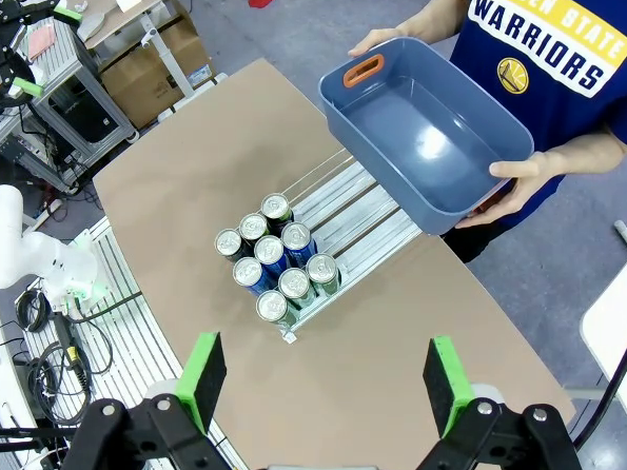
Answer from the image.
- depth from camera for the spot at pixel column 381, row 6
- 2.175 metres
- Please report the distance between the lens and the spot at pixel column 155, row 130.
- 0.964 metres
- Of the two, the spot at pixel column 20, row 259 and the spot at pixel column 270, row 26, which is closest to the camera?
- The spot at pixel column 20, row 259
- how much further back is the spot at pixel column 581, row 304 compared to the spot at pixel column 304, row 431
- 0.822 metres
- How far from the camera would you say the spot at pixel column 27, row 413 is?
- 0.819 metres
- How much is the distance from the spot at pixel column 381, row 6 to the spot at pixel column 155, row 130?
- 1.936 metres
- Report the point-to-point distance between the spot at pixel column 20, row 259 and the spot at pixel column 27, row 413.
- 0.538 metres
